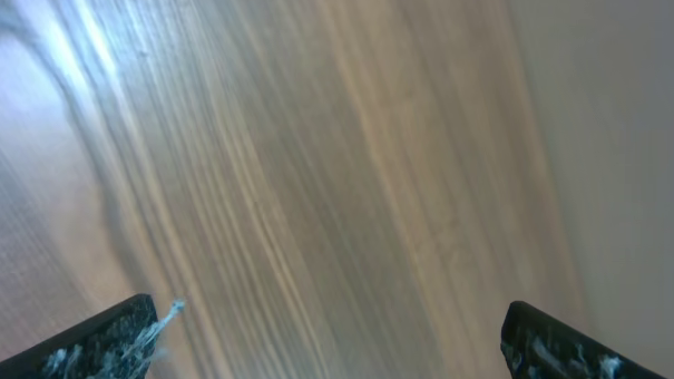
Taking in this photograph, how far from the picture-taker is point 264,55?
0.315 meters

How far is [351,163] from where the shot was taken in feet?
1.198

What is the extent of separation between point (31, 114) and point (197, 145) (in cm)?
10.0

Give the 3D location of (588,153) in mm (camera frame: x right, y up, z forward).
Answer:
(408, 59, 583)

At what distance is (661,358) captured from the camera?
0.633 metres

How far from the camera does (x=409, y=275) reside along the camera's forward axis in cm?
40.3

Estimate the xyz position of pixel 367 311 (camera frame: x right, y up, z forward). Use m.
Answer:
(0.030, -0.123, 0.364)

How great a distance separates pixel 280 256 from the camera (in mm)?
311

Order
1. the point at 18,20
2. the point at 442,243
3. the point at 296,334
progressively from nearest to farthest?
the point at 18,20 → the point at 296,334 → the point at 442,243

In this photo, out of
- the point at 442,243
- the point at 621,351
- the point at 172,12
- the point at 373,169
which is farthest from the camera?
the point at 621,351

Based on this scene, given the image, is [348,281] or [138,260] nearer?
[138,260]

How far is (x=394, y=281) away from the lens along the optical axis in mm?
389

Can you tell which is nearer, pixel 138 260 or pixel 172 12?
pixel 138 260

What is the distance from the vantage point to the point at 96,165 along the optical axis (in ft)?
0.776

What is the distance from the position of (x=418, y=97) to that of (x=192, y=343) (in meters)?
0.346

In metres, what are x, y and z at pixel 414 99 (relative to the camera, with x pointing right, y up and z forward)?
(0.092, 0.106, 0.429)

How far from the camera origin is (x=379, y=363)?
1.208 feet

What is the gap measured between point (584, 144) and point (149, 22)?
0.628m

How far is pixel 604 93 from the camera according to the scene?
53.5cm

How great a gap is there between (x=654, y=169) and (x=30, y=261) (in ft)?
2.388

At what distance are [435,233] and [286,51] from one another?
26.3 centimetres

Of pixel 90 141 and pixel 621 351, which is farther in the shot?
pixel 621 351

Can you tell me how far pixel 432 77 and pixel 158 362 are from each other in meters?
0.411
